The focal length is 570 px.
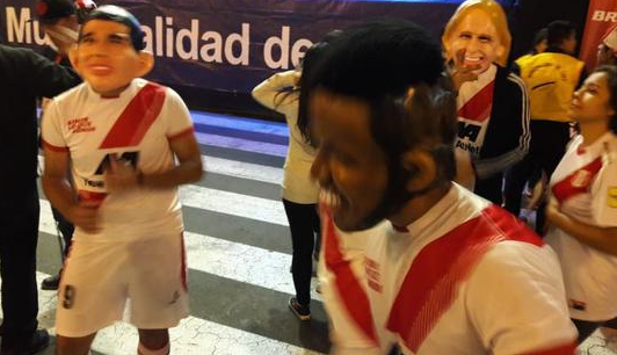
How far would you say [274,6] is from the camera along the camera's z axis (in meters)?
7.97

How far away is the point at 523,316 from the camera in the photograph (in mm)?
841

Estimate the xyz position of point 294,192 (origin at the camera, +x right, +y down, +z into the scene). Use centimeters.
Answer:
(-8, 8, 316)

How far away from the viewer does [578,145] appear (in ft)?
8.14

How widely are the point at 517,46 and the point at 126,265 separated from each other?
5982mm

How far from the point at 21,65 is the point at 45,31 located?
612mm

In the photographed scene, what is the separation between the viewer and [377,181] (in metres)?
0.91

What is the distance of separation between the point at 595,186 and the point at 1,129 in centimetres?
277

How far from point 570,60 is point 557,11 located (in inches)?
92.7

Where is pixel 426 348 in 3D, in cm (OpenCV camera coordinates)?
(21, 30, 100)

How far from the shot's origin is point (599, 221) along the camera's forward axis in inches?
86.4

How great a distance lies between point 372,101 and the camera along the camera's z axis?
2.91 ft

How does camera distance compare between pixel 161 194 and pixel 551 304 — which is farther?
pixel 161 194

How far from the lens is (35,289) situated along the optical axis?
3199mm

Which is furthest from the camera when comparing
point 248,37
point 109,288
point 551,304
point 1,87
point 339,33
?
point 248,37

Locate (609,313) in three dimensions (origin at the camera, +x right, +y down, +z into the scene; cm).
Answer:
(125, 57, 235)

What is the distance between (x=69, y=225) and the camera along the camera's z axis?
3712 mm

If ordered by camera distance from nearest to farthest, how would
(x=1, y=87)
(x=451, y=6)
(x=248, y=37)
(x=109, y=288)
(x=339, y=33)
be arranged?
(x=339, y=33) < (x=109, y=288) < (x=1, y=87) < (x=451, y=6) < (x=248, y=37)

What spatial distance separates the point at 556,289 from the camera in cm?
88

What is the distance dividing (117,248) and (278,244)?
2.54 m

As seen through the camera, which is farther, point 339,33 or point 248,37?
point 248,37

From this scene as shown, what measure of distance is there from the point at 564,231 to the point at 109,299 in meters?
1.87

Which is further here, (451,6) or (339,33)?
(451,6)
